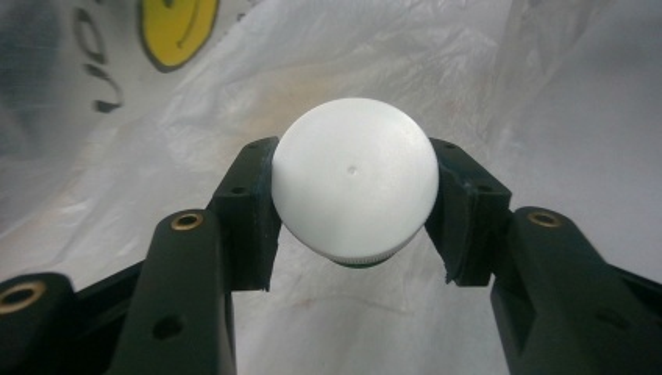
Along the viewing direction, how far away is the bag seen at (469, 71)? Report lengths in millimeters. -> ~271 millimeters
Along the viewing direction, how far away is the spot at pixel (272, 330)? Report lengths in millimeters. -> ~205 millimeters
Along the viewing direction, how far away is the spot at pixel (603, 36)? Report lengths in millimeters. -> ~248 millimeters
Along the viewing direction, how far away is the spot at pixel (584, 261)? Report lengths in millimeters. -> ~62 millimeters
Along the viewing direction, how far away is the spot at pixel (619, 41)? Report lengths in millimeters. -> ~242 millimeters
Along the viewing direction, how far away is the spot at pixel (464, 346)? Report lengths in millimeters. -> ~169 millimeters
